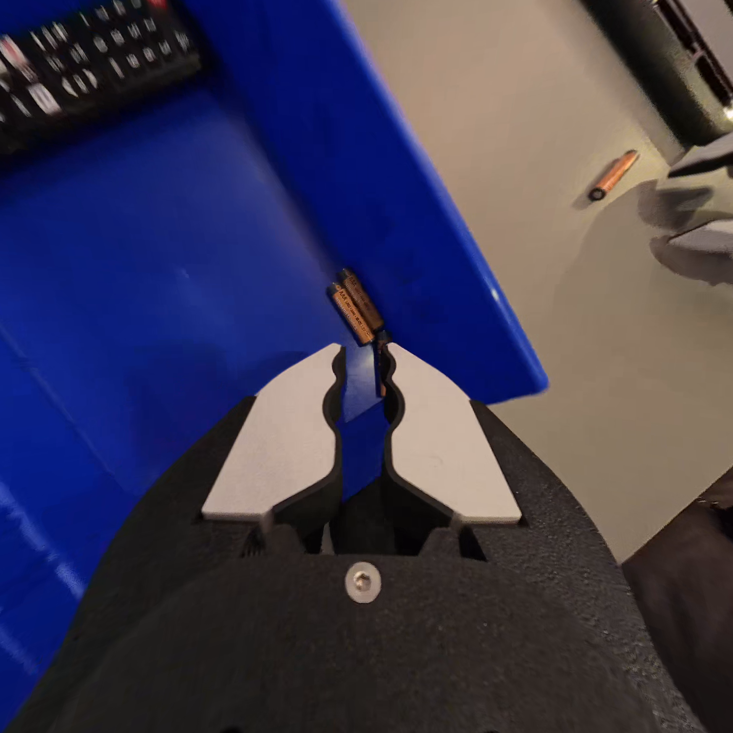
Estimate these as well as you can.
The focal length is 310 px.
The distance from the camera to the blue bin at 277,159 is 0.189 m.
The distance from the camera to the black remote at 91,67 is 0.151 m.
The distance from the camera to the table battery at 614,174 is 0.226 m.
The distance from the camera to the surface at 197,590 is 0.048 m.
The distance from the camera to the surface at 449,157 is 0.211 m.
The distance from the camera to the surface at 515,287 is 0.223 m.
